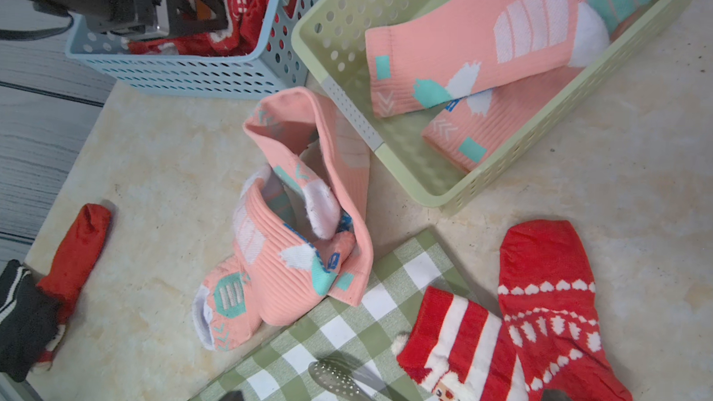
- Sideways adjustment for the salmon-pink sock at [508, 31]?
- Right by 92mm
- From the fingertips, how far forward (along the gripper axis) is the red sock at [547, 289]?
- Approximately 126mm
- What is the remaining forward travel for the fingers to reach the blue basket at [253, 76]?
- Approximately 277mm
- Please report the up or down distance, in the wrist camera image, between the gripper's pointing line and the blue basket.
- Up by 79mm
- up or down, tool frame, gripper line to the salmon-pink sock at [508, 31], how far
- Up by 111mm
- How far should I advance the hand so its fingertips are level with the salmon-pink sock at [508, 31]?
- Approximately 227mm
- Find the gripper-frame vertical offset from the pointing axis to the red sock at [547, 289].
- Down by 57mm
